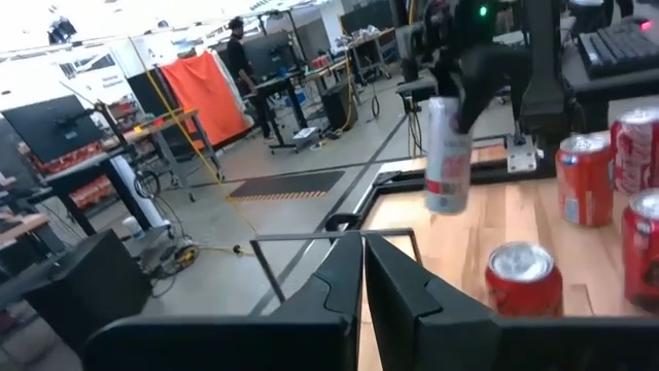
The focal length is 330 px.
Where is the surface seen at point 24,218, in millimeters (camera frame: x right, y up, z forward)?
(-2085, -205, 2234)

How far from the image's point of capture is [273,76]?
444.2 centimetres

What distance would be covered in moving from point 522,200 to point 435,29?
379 millimetres

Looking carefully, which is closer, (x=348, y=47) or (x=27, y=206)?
(x=27, y=206)

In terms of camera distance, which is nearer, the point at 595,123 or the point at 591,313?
the point at 591,313

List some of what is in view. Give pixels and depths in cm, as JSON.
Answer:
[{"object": "slim white can", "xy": [448, 155], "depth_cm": 42.9}, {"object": "red can", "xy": [525, 277], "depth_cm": 29.2}, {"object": "table", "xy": [453, 242], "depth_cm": 55.6}]

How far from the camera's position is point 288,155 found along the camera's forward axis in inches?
182.96

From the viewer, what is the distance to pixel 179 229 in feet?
11.22

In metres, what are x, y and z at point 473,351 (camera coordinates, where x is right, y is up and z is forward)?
(0.017, -0.020, 0.040)

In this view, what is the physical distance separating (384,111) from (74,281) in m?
4.27

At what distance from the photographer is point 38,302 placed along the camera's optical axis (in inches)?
71.70

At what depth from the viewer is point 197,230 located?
10.942 feet

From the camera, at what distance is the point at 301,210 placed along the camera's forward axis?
2.96 metres

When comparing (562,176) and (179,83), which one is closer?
(562,176)

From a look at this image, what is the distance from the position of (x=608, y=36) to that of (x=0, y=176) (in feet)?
11.75

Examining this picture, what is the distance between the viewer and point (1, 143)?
2.41 metres

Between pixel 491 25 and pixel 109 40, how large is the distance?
5355 mm

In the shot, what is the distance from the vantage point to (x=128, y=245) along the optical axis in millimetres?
3190
